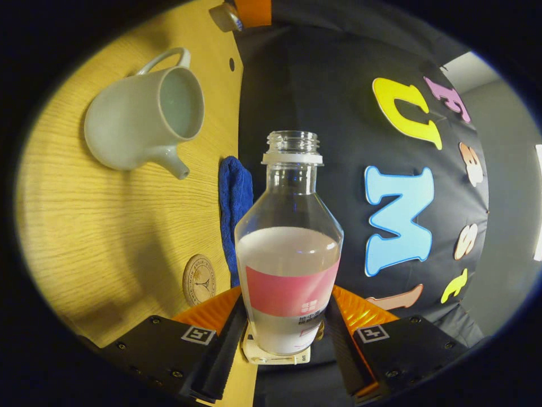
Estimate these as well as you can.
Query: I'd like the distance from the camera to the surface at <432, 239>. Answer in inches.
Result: 16.8 inches.
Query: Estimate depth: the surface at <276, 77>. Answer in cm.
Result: 44.0 centimeters.
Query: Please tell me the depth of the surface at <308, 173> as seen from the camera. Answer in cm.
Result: 8.3 centimeters.
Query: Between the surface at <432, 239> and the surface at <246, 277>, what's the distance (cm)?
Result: 68.2 centimeters.
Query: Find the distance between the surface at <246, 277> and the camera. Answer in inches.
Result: 3.1 inches.
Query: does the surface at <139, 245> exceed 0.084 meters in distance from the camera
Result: Yes.
